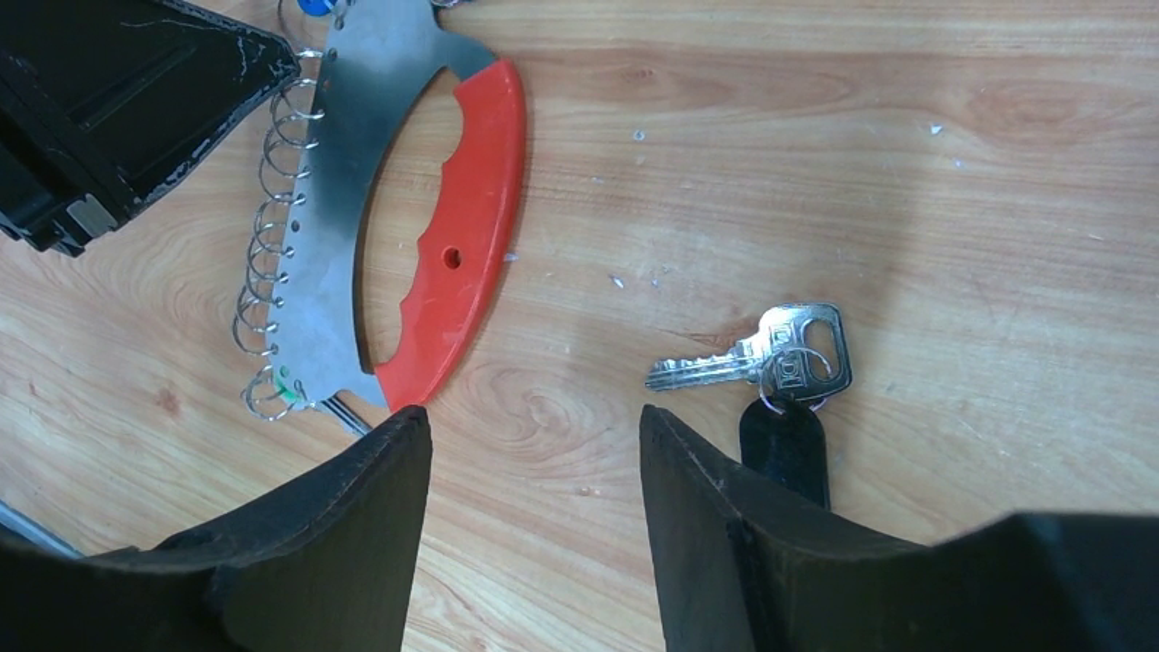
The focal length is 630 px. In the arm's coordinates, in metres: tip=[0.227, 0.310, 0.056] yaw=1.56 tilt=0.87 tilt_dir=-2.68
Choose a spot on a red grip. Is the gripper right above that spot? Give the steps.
Red grip: at (462, 243)
Where the gripper would land: (587, 389)
Error right in the image ~ -0.038 m
Error up in the image ~ 0.045 m
Image right, in the arm's axes = (cos(yaw), sin(yaw)) = (cos(1.56), sin(1.56)) = (0.011, 1.000)
Image up, in the arm's axes = (-sin(yaw), cos(yaw)) = (-1.000, 0.011)
Move = error right * image right + error up * image up = -0.038 * (0.011, 1.000) + 0.045 * (-1.000, 0.011) = (-0.045, -0.038) m
New position = tip + move = (0.227, 0.310) + (-0.045, -0.038) = (0.182, 0.272) m
Distance to move = sqrt((-0.045)**2 + (-0.038)**2) = 0.059 m
Lined up (within 0.02 m)? 0.059 >= 0.02, so no
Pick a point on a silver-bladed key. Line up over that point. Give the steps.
Silver-bladed key: at (775, 348)
Where the gripper would land: (587, 389)
Error right in the image ~ 0.053 m
Error up in the image ~ 0.016 m
Image right, in the arm's axes = (cos(yaw), sin(yaw)) = (cos(1.56), sin(1.56)) = (0.011, 1.000)
Image up, in the arm's axes = (-sin(yaw), cos(yaw)) = (-1.000, 0.011)
Move = error right * image right + error up * image up = 0.053 * (0.011, 1.000) + 0.016 * (-1.000, 0.011) = (-0.015, 0.053) m
New position = tip + move = (0.227, 0.310) + (-0.015, 0.053) = (0.212, 0.363) m
Distance to move = sqrt((-0.015)**2 + 0.053**2) = 0.055 m
Lined up before moving (within 0.02 m)? 0.055 >= 0.02, so no
